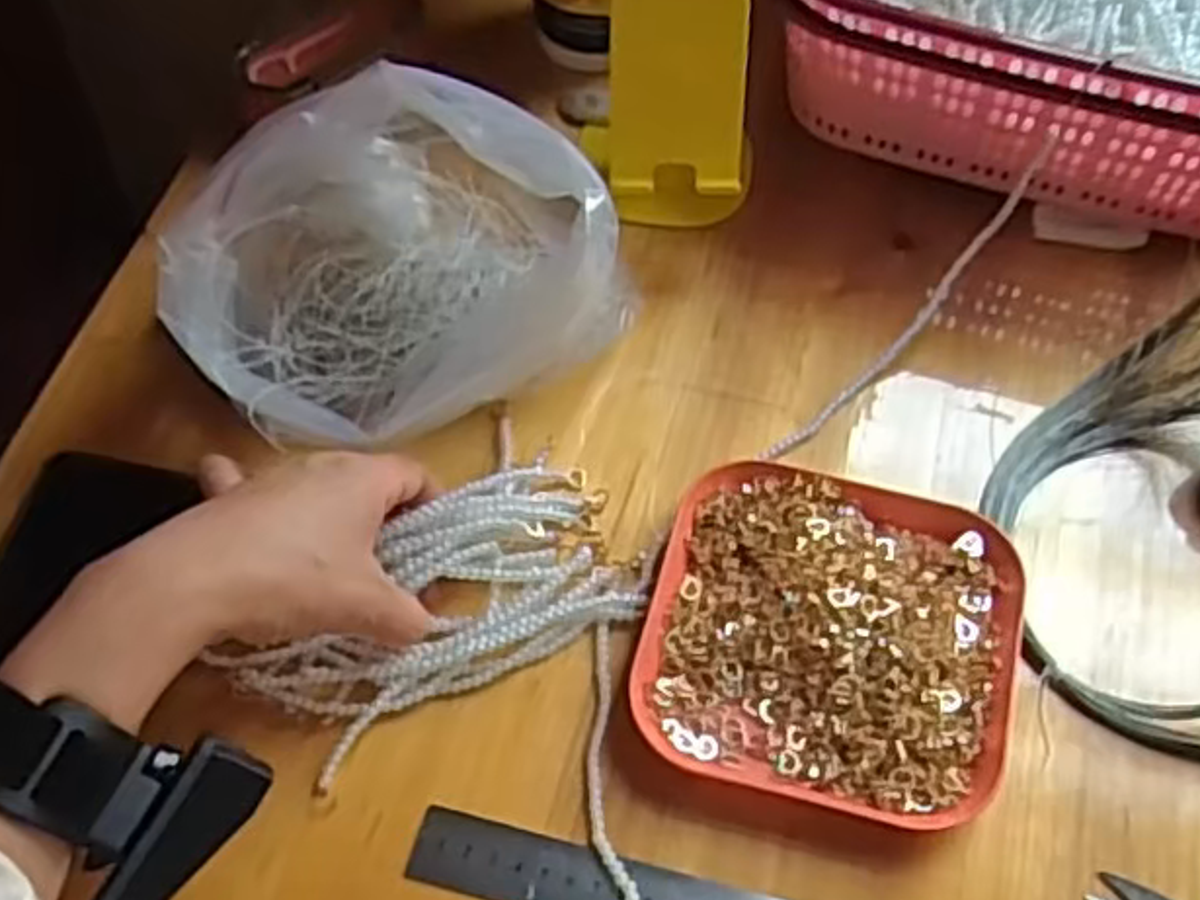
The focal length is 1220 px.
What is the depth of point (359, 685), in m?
0.464
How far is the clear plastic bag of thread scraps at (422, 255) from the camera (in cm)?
49.8
